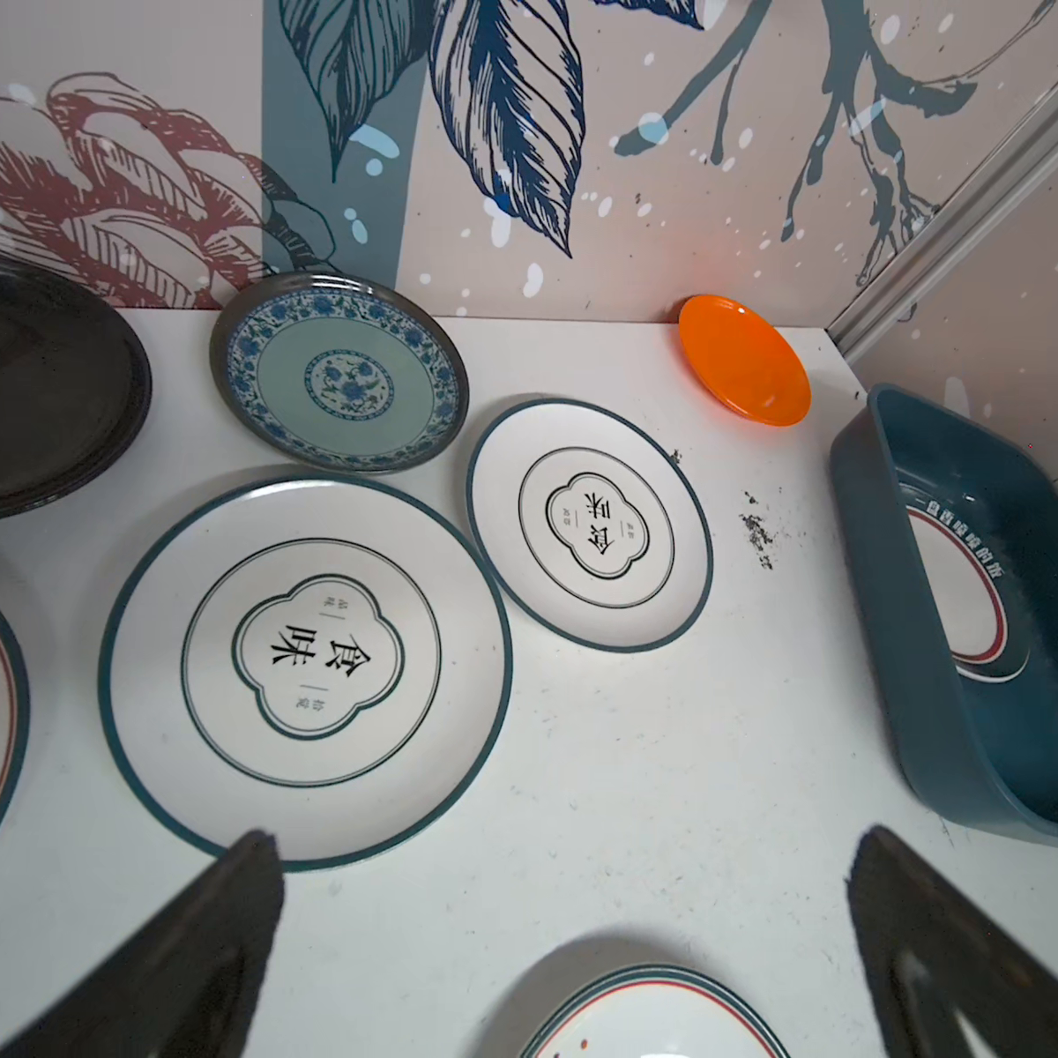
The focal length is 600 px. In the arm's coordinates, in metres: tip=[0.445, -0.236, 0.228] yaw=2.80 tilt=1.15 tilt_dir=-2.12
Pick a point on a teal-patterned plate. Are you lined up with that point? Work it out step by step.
Teal-patterned plate: pixel (340, 372)
Going straight down, the gripper lands at: (348, 941)
Gap right in the image ~ -0.063 m
Gap up in the image ~ 0.284 m
Image right, in the arm's axes = (cos(yaw), sin(yaw)) = (cos(2.80), sin(2.80)) = (-0.942, 0.335)
Image up, in the arm's axes = (-sin(yaw), cos(yaw)) = (-0.335, -0.942)
Move = gap right * image right + gap up * image up = -0.063 * (-0.942, 0.335) + 0.284 * (-0.335, -0.942) = (-0.036, -0.289) m
Goal = tip + move = (0.445, -0.236) + (-0.036, -0.289) = (0.409, -0.525) m
Distance to move = sqrt((-0.036)**2 + (-0.289)**2) = 0.291 m
Lined up (within 0.02 m)? 0.291 >= 0.02, so no
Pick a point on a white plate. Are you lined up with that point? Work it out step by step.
White plate: pixel (305, 644)
Going straight down, the gripper lands at: (348, 941)
Gap right in the image ~ -0.044 m
Gap up in the image ~ 0.115 m
Image right, in the arm's axes = (cos(yaw), sin(yaw)) = (cos(2.80), sin(2.80)) = (-0.942, 0.335)
Image up, in the arm's axes = (-sin(yaw), cos(yaw)) = (-0.335, -0.942)
Move = gap right * image right + gap up * image up = -0.044 * (-0.942, 0.335) + 0.115 * (-0.335, -0.942) = (0.003, -0.123) m
Goal = tip + move = (0.445, -0.236) + (0.003, -0.123) = (0.448, -0.359) m
Distance to move = sqrt(0.003**2 + (-0.123)**2) = 0.123 m
Lined up (within 0.02 m)? 0.123 >= 0.02, so no
